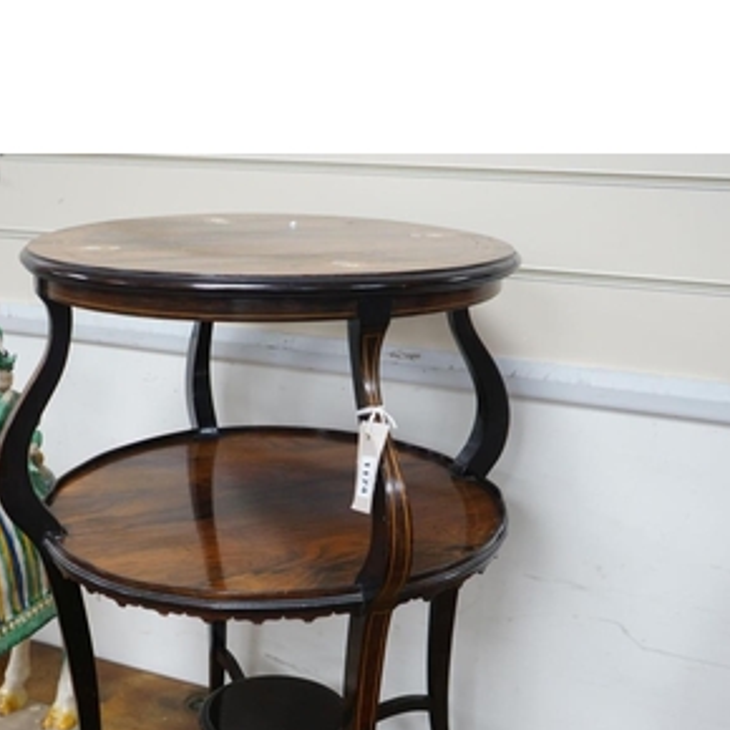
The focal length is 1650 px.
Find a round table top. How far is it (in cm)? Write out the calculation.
Pixel: (265, 265)
Edge pixels: (23, 260), (517, 265)
Size in pixels = √((517 - 23)² + (265 - 260)²) = 494 px
True size ≈ 42.8 cm
Distance = focal length × true size / size in pixels = 1650 × 42.8 / 494 = 143.0 cm
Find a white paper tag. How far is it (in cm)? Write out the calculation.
Pixel: (371, 456)
Edge pixels: (361, 512), (378, 409)
Size in pixels = √((378 - 361)² + (512 - 409)²) = 104 px
True size ≈ 8.9 cm
Distance = focal length × true size / size in pixels = 1650 × 8.9 / 104 = 141.2 cm
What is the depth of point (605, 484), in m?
1.78
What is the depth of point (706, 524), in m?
1.75
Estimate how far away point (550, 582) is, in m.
1.85
